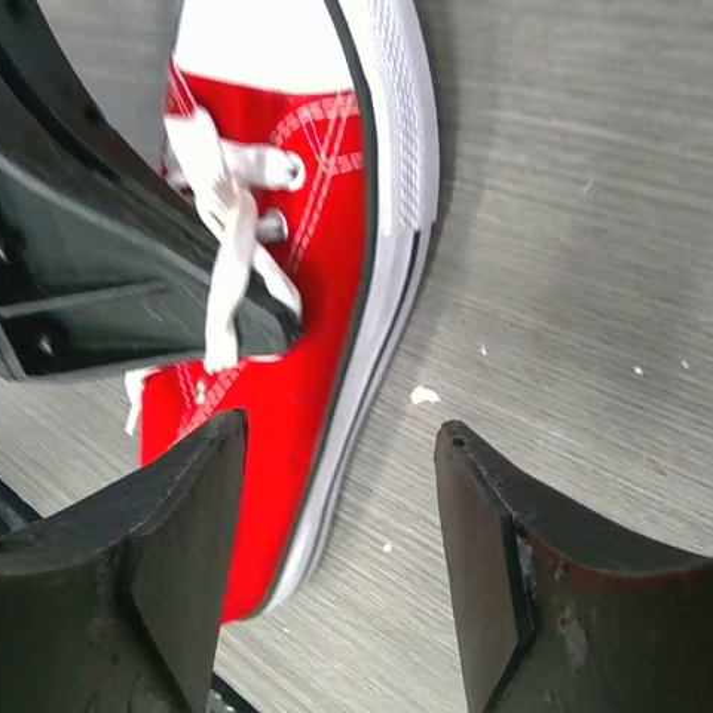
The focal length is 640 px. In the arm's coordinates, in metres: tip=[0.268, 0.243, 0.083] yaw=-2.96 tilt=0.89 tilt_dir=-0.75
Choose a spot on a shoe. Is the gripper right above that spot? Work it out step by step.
Shoe: at (300, 159)
Where the gripper would land: (468, 377)
Gap right in the image: about -0.032 m
Gap up in the image: about 0.065 m
Image right, in the arm's axes = (cos(yaw), sin(yaw)) = (cos(-2.96), sin(-2.96)) = (-0.984, -0.181)
Image up, in the arm's axes = (-sin(yaw), cos(yaw)) = (0.181, -0.984)
Move = gap right * image right + gap up * image up = -0.032 * (-0.984, -0.181) + 0.065 * (0.181, -0.984) = (0.043, -0.058) m
New position = tip + move = (0.268, 0.243) + (0.043, -0.058) = (0.311, 0.185) m
Length of the move = sqrt(0.043^2 + (-0.058)^2) = 0.072 m
Lined up (within 0.02 m)? 0.072 >= 0.02, so no
